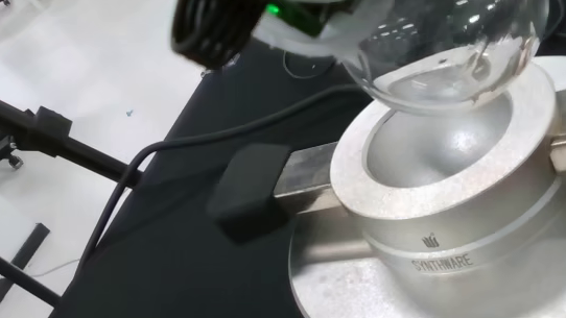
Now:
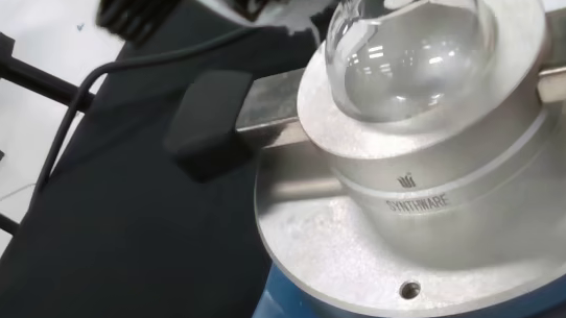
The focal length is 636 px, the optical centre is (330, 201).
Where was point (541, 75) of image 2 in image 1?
[553, 146]
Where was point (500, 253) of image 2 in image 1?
[520, 310]
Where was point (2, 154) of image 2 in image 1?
[48, 231]
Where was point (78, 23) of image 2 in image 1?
[128, 110]
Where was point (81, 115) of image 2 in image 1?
[129, 190]
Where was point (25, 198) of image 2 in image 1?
[68, 273]
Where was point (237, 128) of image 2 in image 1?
[275, 194]
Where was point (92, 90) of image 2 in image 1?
[140, 167]
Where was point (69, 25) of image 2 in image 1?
[120, 111]
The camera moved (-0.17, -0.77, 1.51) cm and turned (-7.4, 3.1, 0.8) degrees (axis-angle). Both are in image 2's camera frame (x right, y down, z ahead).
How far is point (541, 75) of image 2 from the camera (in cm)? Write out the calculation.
Match in image 1: (553, 146)
Lens distortion: small
Without the rotation = (553, 146) rotated by (7.4, -3.1, -0.8) degrees = (518, 61)
Disparity in x = 518 - 541 = -23 px
Pixels from centre = 518 - 330 = 188 px
Depth = (focal length * move right - pixels from centre * move ahead) / disparity = (636 * (-0.17) - 188 * 1.51) / (-23) = (-108.12 - 283.88) / (-23) = -392 / (-23) = 17.0 cm
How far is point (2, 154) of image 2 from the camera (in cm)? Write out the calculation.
Match in image 1: (48, 231)
Lens distortion: small
Without the rotation = (48, 231) rotated by (7.4, -3.1, -0.8) degrees = (5, 153)
Disparity in x = 5 - 2 = 3 px, too small to triangulate
Depth ~ 255.2 cm
